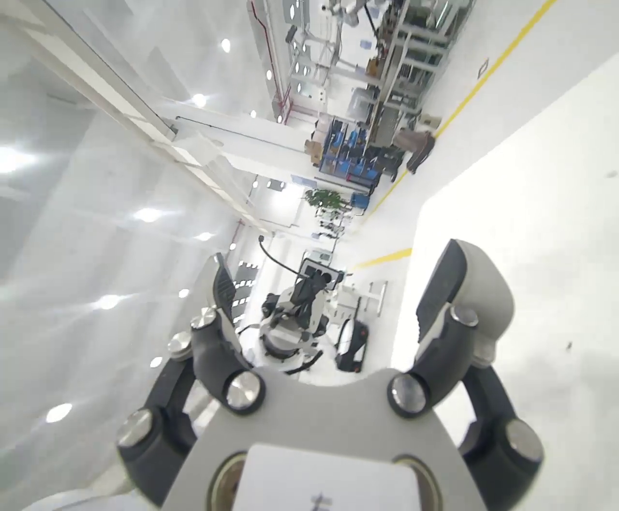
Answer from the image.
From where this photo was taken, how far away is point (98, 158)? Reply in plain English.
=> From the lens, point (98, 158) is about 4.01 m away.
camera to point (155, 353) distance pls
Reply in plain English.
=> The range from the camera to point (155, 353) is 5.61 m.
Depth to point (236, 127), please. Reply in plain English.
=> The range from the camera to point (236, 127) is 5.27 m.
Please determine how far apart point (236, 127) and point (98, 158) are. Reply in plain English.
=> In the real scene, point (236, 127) and point (98, 158) are separated by 2.69 m, point to point.
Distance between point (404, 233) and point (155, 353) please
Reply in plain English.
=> distance from point (404, 233) to point (155, 353) is roughly 6.88 m
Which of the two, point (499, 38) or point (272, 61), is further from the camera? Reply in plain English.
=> Depth comparison of point (499, 38) and point (272, 61): the farther is point (272, 61).
